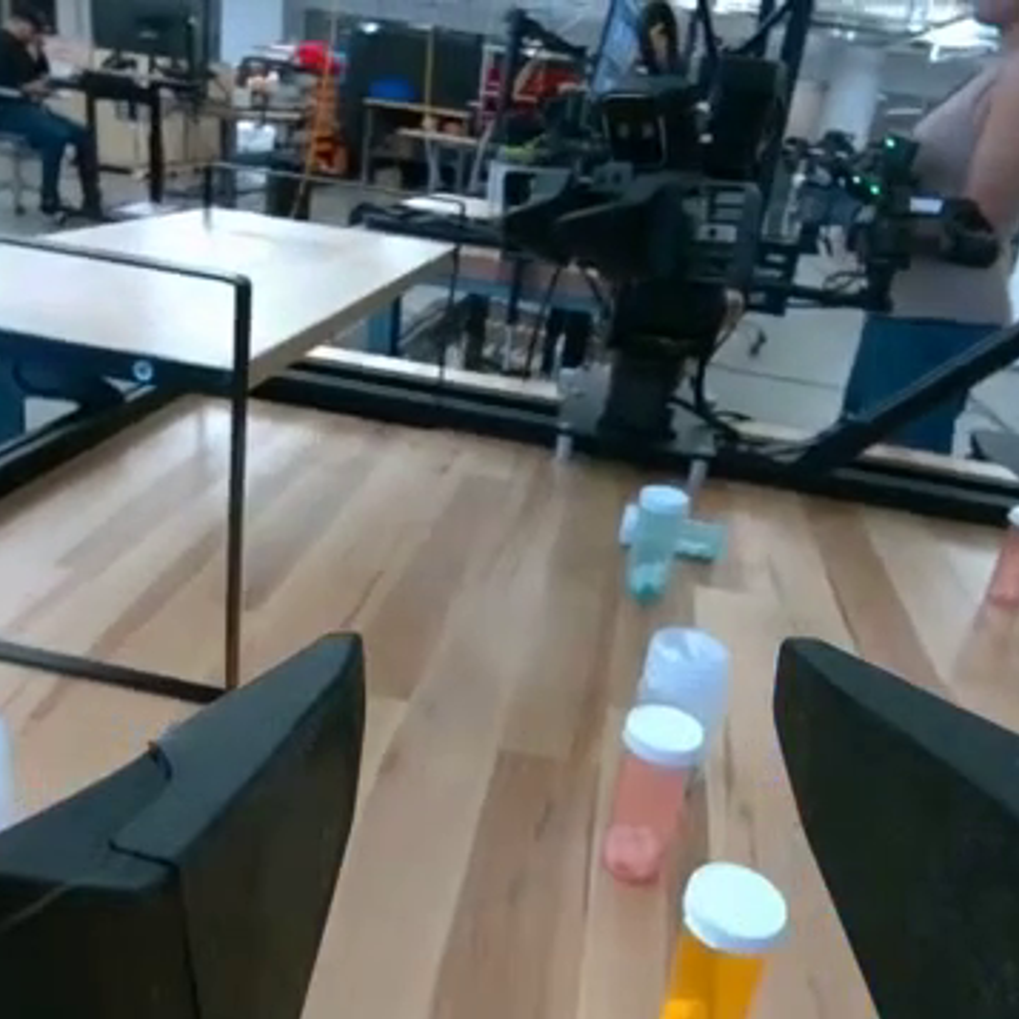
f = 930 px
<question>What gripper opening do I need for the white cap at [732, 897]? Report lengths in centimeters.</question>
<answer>Maybe 2.7 centimetres.</answer>
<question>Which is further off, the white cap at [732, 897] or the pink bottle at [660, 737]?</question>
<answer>My answer is the pink bottle.</answer>
